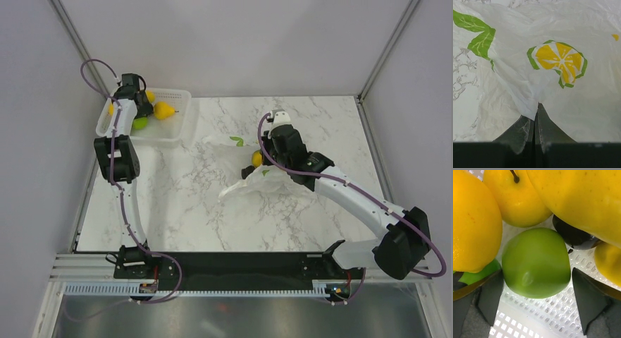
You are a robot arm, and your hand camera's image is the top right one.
dist the plastic bag near 587,80 to the spot at 603,135 - 3.6 inches.
the plastic bag near 587,80 distance from lens - 12.5 inches.
depth reading for the spot at 584,127 - 11.9 inches.
which nearer the spot at 566,102 vs the spot at 479,26 - The spot at 479,26.
